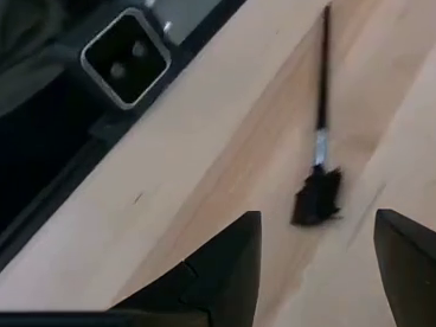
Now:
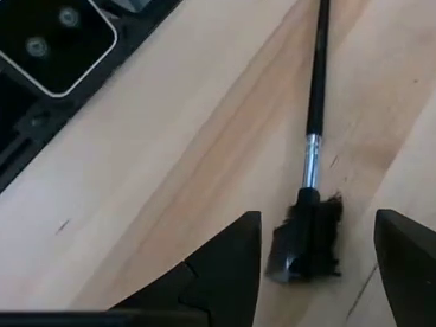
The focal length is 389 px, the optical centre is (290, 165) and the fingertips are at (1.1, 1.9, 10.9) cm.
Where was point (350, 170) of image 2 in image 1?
[347, 151]
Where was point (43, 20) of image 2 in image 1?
[122, 52]
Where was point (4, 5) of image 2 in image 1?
[99, 42]
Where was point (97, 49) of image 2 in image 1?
[154, 72]
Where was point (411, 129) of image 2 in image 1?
[389, 125]
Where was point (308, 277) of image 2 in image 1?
[318, 222]
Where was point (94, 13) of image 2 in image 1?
[153, 47]
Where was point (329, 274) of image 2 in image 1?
[334, 218]
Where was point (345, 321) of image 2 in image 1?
[346, 249]
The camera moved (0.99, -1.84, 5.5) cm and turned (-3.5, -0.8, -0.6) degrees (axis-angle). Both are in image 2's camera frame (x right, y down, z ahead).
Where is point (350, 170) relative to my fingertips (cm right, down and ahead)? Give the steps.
In image 1: (347, 151)
Lens distortion: small
Corrected for the turn = (347, 151) rotated by (3.5, 0.8, 0.6) degrees = (353, 128)
Shift in y = 128 - 170 = -42 px
Pixels from centre = 128 - 165 = -37 px
Depth = (focal length * move down - pixels from centre * move ahead) / shift = (389 * (-1.84) - (-37) * 5.5) / (-42) = (-715.76 - (-203.5)) / (-42) = -512.26 / (-42) = 12.2 cm
Right of the camera = (x - centre x) * depth / focal length = (350 - 290) * 12.2 / 389 = 1.9 cm
Down from the camera = (y - centre y) * depth / focal length = (170 - 165) * 12.2 / 389 = 0.2 cm
Offset = (right, down, depth) - fingertips = (1.9, 0.2, 12.2) - (1.1, 1.9, 10.9) = (0.8, -1.7, 1.3) cm
Between the fingers? no
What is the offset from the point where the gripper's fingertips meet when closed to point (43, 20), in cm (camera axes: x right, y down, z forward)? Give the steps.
In image 1: (122, 52)
Lens distortion: small
Corrected for the turn = (122, 52) rotated by (3.5, 0.8, 0.6) degrees = (126, 25)
Shift in x = 126 - 43 = 83 px
Pixels from centre = 126 - 290 = -164 px
Depth = (focal length * move right - pixels from centre * move ahead) / shift = (389 * 0.99 - (-164) * 5.5) / 83 = (385.11 - (-902)) / 83 = 1287.11 / 83 = 15.5 cm
Right of the camera ~ -10.0 cm
Down from the camera ~ -5.8 cm
Offset = (right, down, depth) - fingertips = (-10.0, -5.8, 15.5) - (1.1, 1.9, 10.9) = (-11.1, -7.7, 4.6) cm
Between the fingers? no
